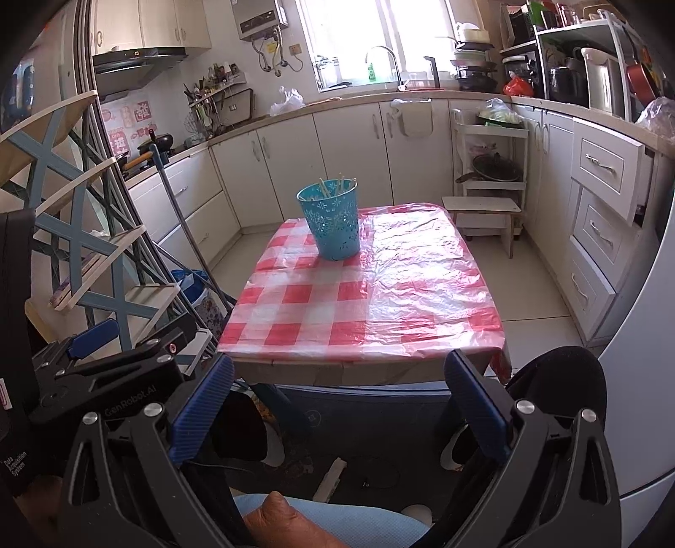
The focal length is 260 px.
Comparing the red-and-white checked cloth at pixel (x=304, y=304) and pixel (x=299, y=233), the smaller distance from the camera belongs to the red-and-white checked cloth at pixel (x=304, y=304).
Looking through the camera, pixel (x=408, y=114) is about 103.1 cm away.
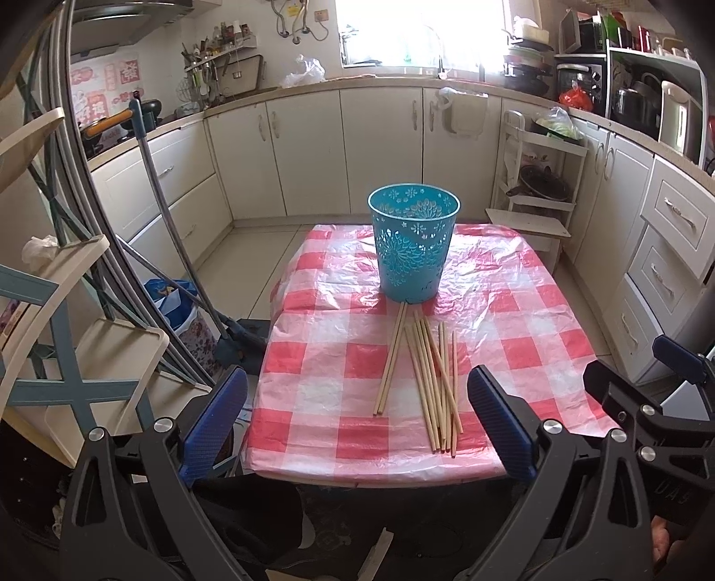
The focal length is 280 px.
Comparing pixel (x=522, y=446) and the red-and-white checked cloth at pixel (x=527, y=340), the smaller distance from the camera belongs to pixel (x=522, y=446).
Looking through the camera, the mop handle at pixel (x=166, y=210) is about 44.7 cm away.
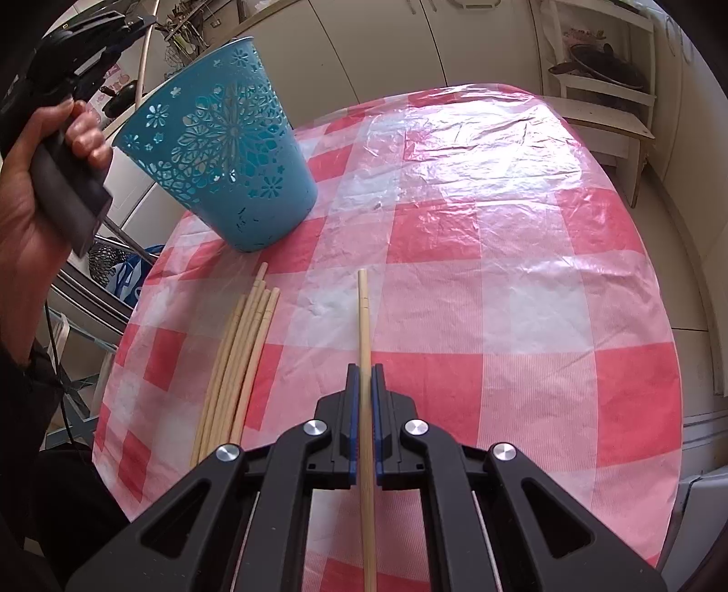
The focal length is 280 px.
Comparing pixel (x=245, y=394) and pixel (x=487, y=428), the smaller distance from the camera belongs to pixel (x=487, y=428).
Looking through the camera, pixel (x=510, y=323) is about 12.3 cm away.
